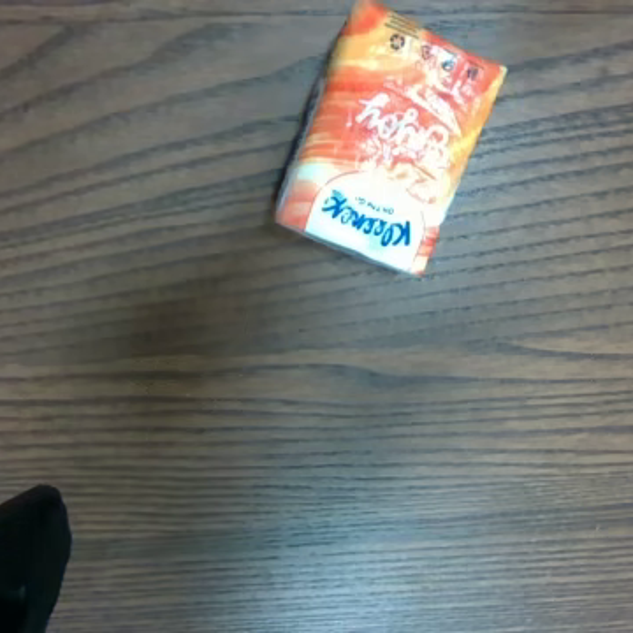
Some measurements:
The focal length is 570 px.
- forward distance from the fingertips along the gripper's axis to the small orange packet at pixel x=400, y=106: 0.119 m
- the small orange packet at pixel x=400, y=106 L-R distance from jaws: Right 0.014 m
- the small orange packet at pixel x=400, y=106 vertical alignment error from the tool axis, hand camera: Up 0.053 m
